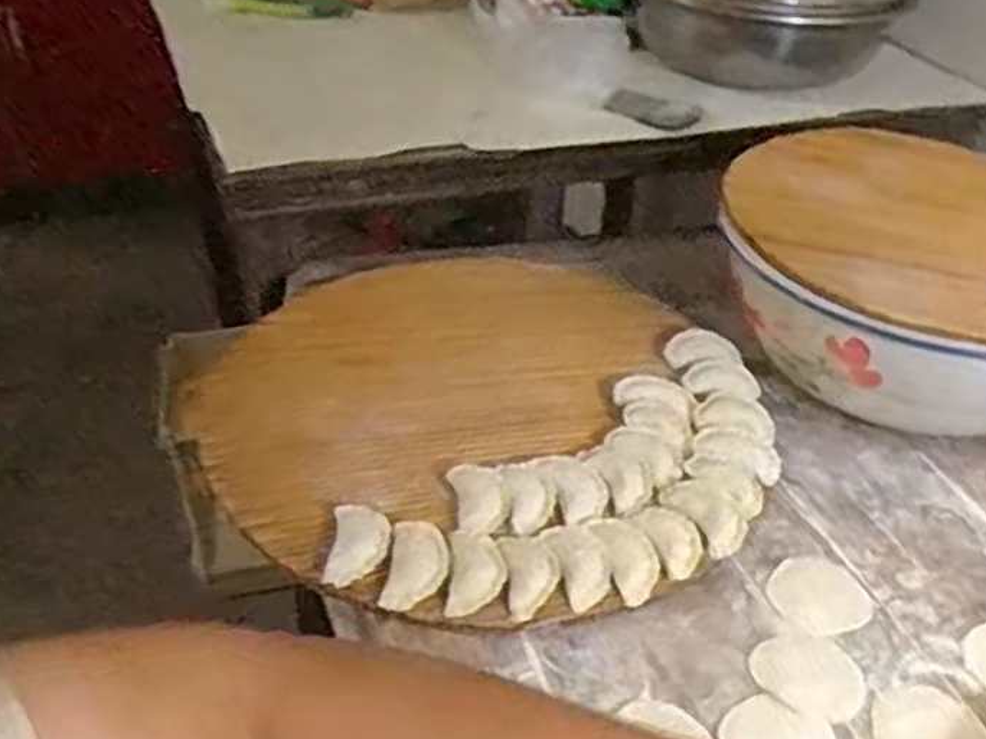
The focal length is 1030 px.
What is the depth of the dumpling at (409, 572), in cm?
67.6
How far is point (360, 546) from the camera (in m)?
0.68
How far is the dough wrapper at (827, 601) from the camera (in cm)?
72.3
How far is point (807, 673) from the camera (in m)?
0.67
